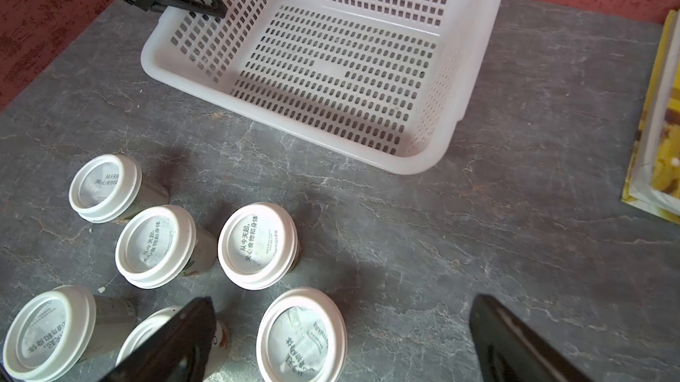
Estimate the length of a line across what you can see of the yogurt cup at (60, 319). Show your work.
Real size: about 6.7 cm
Endpoints: (47, 292), (82, 361)
Apparent size = sqrt((82 - 47)^2 + (361 - 292)^2) = 77 px
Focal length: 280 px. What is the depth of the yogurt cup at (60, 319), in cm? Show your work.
Distance from the camera = focal length * real size / apparent size = 280 * 6.7 / 77 = 24.4 cm
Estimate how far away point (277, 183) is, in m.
0.349
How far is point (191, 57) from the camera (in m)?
0.355
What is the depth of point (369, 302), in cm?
28.2
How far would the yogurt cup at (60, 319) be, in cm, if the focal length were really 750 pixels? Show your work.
Distance from the camera = focal length * real size / apparent size = 750 * 6.7 / 77 = 65.3 cm
